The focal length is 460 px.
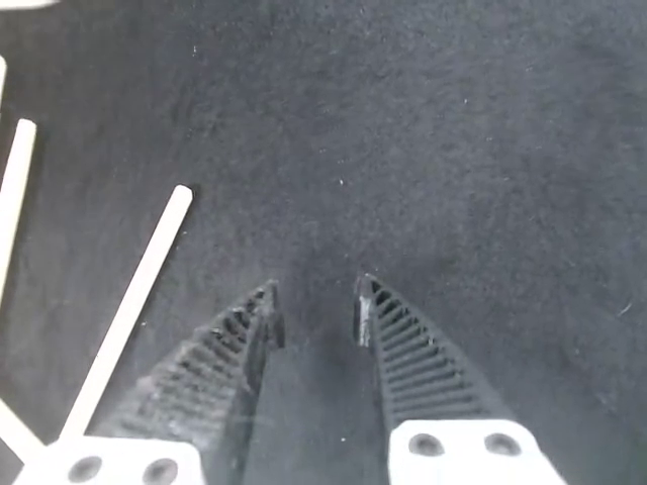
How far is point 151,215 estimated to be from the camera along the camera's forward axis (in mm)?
153

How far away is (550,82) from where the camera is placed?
16.1 centimetres

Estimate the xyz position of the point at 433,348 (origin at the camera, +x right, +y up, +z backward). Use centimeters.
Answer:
(2.5, -2.5, -10.2)

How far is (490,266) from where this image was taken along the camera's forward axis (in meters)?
0.153

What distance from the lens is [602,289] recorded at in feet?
0.500

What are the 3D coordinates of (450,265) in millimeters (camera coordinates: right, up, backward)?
(44, -10, -153)

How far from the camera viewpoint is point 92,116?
0.514 ft

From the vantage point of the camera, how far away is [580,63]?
0.162m

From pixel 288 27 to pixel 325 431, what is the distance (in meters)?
0.136

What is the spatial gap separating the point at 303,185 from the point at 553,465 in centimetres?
12.1

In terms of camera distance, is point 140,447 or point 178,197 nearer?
point 140,447

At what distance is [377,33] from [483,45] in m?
0.038

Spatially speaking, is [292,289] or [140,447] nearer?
[140,447]

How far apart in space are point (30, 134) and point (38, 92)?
0.051ft

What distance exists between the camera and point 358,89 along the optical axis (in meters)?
0.159

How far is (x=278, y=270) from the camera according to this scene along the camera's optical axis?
152mm

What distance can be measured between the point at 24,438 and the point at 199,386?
0.301ft

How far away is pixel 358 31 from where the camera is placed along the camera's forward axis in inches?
6.33

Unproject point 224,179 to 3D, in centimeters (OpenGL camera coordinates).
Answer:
(-3.1, 1.9, -15.5)

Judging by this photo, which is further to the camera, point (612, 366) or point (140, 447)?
point (612, 366)

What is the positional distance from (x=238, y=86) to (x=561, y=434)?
0.157 m
